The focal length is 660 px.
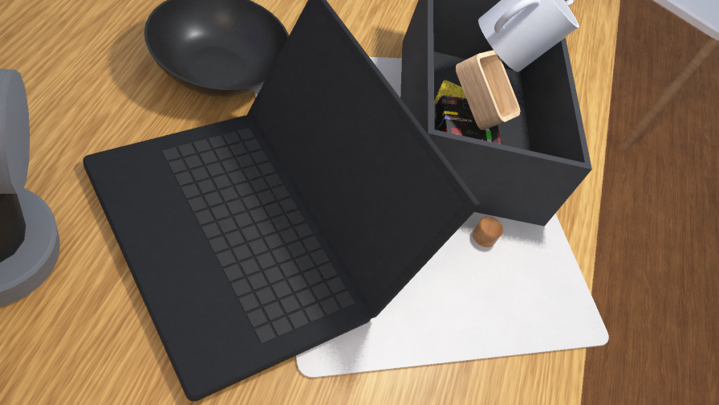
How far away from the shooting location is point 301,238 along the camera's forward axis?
2.425 feet

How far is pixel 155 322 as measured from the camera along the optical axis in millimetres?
643

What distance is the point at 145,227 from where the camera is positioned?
699mm

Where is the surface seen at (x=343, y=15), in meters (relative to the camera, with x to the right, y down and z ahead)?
(-0.024, -0.288, 1.015)

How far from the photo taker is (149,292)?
2.159 ft

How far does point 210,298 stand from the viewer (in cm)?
67.0

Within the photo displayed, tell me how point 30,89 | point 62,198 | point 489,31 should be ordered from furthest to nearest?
point 489,31 → point 30,89 → point 62,198

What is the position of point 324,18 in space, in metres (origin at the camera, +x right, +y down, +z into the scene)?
(-0.038, -0.199, 0.709)

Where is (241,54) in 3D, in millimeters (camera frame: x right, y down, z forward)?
(-162, -203, 899)

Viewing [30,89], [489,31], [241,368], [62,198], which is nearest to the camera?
[241,368]

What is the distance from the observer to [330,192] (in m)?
0.730

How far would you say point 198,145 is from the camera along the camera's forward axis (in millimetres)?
779

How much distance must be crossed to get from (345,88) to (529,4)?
266mm

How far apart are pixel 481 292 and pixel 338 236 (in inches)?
7.27

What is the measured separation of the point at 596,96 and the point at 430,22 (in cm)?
35.5

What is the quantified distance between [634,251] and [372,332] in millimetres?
1277

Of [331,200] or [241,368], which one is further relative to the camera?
[331,200]

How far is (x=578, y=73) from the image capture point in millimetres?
1076

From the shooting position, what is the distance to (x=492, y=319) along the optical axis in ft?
2.469

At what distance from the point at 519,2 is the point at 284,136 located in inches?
12.78

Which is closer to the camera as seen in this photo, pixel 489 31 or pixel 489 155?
pixel 489 155

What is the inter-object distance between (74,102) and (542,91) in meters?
0.620

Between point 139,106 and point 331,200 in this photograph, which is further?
point 139,106
